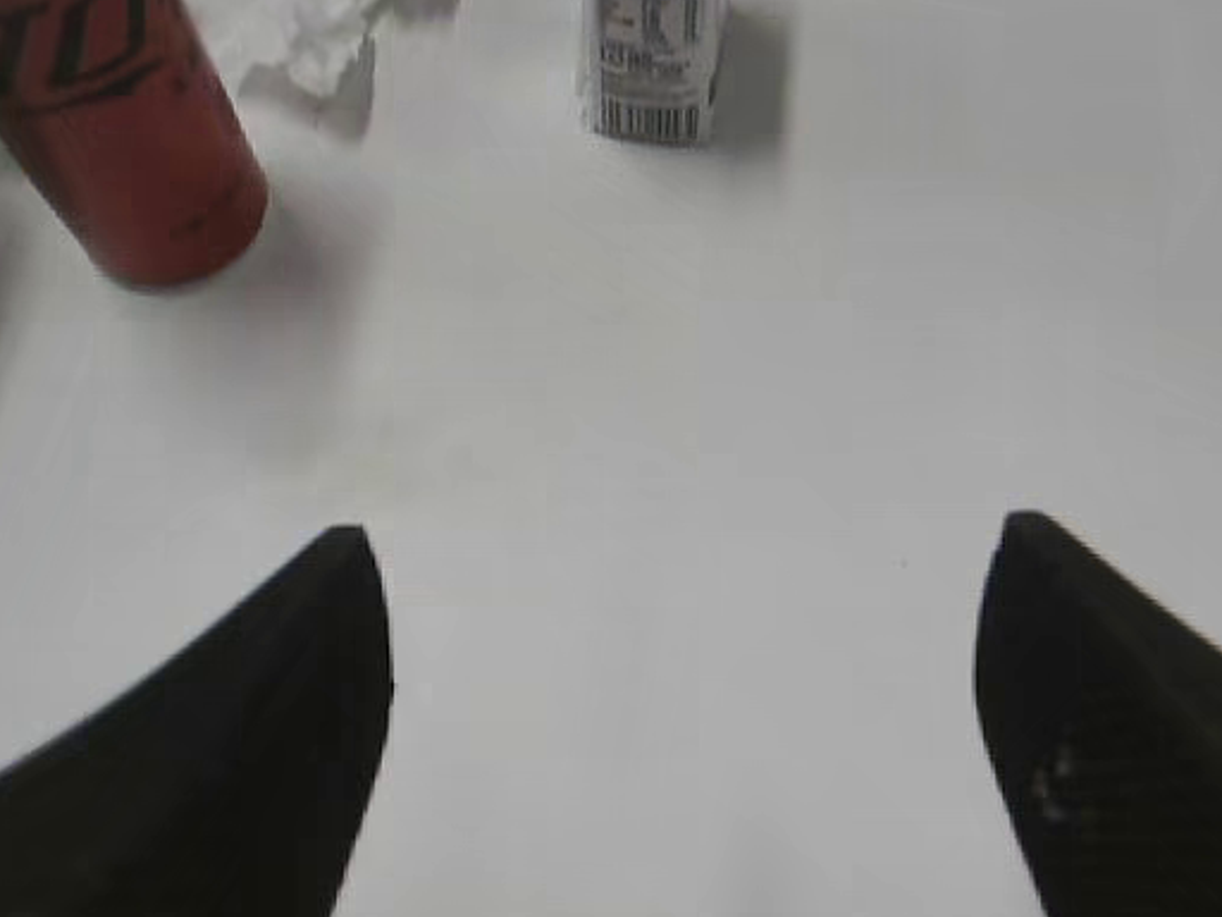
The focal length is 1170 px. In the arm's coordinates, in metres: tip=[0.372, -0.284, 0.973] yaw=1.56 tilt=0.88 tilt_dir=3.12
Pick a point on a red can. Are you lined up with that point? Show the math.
Red can: pixel (65, 34)
Going straight down, the gripper lands at: (673, 808)
Error right in the image ≈ -0.131 m
Error up in the image ≈ 0.149 m
Image right, in the arm's axes = (cos(yaw), sin(yaw)) = (cos(1.56), sin(1.56)) = (0.011, 1.000)
Image up, in the arm's axes = (-sin(yaw), cos(yaw)) = (-1.000, 0.011)
Move = error right × image right + error up × image up = -0.131 × (0.011, 1.000) + 0.149 × (-1.000, 0.011) = (-0.150, -0.129) m
New position = tip + move = (0.372, -0.284) + (-0.150, -0.129) = (0.222, -0.413) m
Distance to move = √((-0.150)² + (-0.129)²) = 0.198 m
Lined up (within 0.02 m)? 0.198 ≥ 0.02, so no
